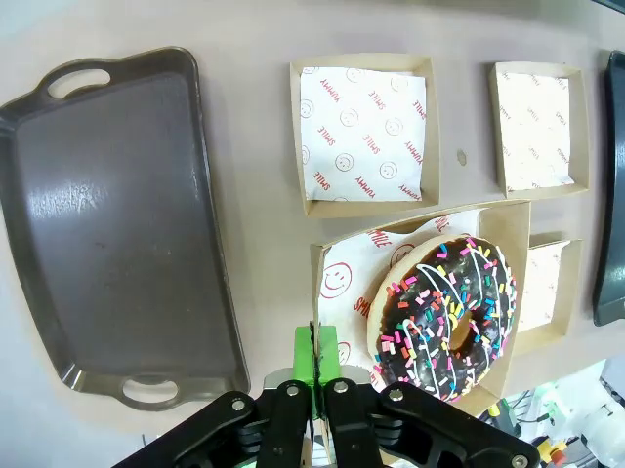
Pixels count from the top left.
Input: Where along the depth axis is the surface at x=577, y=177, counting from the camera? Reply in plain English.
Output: Roughly 34.7 centimetres.
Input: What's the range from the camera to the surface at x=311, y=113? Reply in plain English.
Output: Close to 32.4 centimetres.
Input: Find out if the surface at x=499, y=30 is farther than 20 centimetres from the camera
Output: yes
